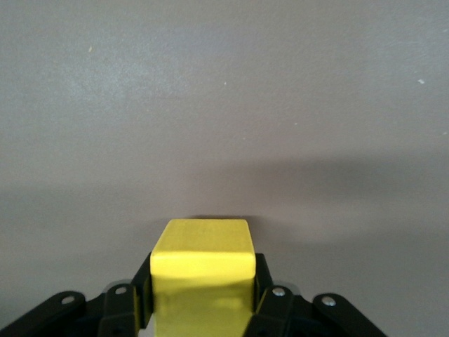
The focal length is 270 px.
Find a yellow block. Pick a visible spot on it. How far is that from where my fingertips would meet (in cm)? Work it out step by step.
Where the fingertips would meet: at (208, 268), depth ~ 16.4 cm
Yellow block: at (203, 259), depth ~ 13.3 cm
Ahead = object depth - fingertip depth = 13.3 - 16.4 = -3.1 cm
Right of the fingertips ~ 0.0 cm
Down from the fingertips ~ -1.6 cm
Total distance = sqrt(ahead**2 + right**2 + down**2) = sqrt((-3.1)**2 + 0.0**2 + (-1.6)**2) = 3.5 cm
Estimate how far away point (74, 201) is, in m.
0.196
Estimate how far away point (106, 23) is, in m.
0.175
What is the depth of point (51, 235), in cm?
20.2
